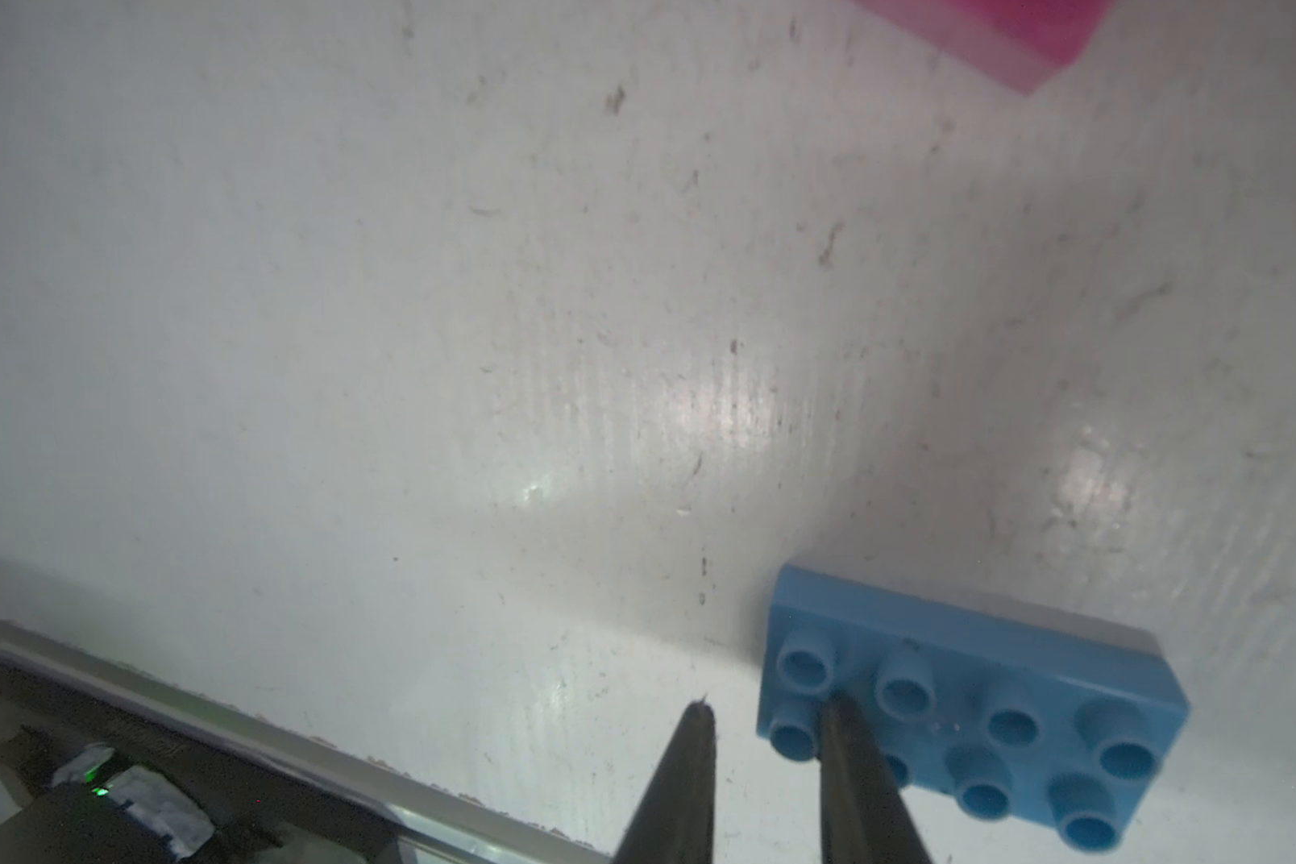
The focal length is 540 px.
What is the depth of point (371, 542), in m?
0.124
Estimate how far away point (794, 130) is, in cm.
6.9
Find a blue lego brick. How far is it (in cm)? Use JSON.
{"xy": [1029, 720], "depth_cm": 8.3}
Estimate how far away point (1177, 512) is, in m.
0.074
